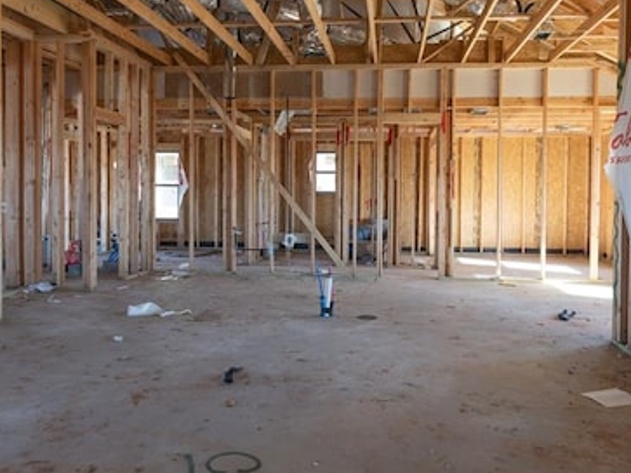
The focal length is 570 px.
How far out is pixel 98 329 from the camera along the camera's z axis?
5317mm

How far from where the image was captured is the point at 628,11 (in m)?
4.38

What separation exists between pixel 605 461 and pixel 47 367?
11.8 ft

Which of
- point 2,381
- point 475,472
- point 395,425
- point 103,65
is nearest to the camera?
point 475,472

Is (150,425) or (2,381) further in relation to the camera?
(2,381)

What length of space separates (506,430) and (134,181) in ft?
22.0

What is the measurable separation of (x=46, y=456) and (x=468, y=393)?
93.3 inches

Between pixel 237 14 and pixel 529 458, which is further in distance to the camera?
pixel 237 14

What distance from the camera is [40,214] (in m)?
7.54

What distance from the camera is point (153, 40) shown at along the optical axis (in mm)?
9111

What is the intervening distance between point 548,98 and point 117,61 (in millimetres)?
6383

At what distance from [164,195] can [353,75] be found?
6188 mm

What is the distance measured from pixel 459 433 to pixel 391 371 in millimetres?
1076

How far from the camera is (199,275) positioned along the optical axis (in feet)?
28.7

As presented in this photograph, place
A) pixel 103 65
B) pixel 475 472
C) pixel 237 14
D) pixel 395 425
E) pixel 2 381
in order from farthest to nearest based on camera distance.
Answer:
1. pixel 103 65
2. pixel 237 14
3. pixel 2 381
4. pixel 395 425
5. pixel 475 472

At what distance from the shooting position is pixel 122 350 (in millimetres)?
4621

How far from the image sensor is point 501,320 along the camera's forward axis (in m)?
5.64

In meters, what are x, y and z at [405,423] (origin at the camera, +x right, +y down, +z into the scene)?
(0.50, 1.02, 3.15)

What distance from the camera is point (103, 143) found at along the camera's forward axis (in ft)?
34.8

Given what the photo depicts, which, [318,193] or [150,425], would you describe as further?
[318,193]

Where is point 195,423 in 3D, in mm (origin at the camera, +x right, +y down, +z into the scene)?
(-642, 1006, 3174)

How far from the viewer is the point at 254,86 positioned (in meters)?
9.19

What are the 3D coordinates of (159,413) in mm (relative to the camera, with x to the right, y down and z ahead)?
(-881, 997, 3340)
